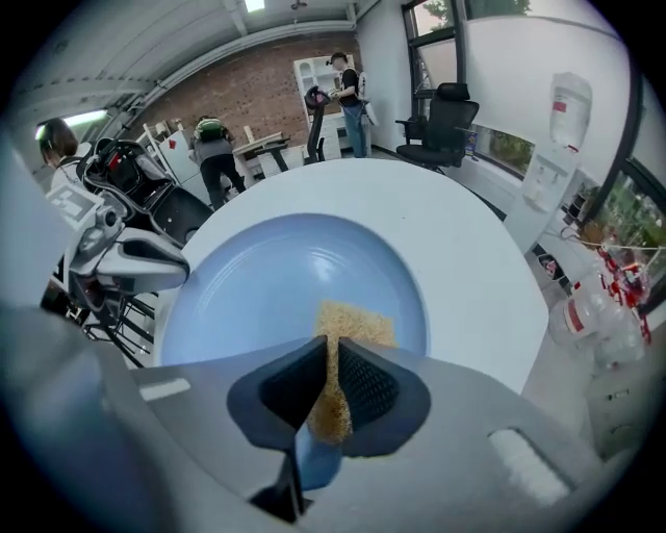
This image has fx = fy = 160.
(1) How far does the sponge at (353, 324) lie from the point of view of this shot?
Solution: around 10.9 centimeters
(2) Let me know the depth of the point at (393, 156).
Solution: around 226.2 centimeters
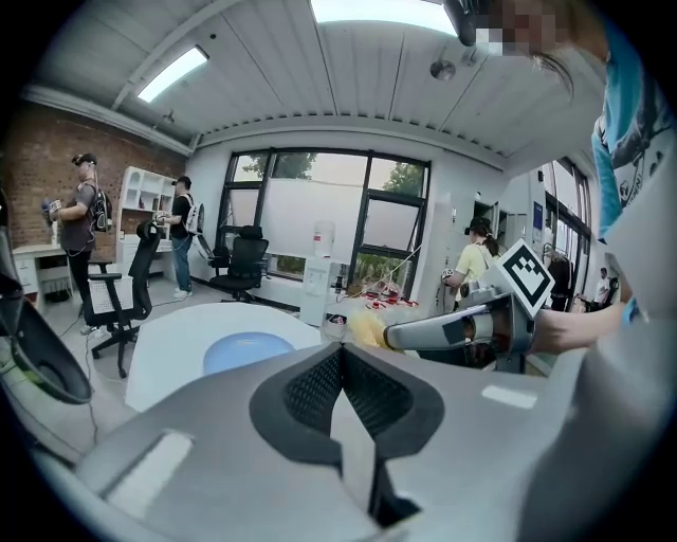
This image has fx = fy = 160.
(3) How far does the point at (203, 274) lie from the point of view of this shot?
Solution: around 228.5 centimeters
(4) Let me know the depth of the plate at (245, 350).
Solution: around 38.4 centimeters
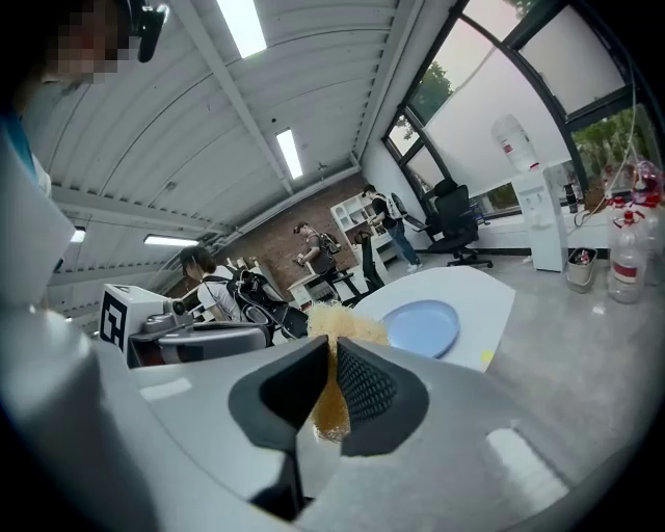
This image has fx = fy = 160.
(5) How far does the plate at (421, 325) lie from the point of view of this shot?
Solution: around 38.5 centimeters
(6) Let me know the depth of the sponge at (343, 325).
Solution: around 11.0 centimeters
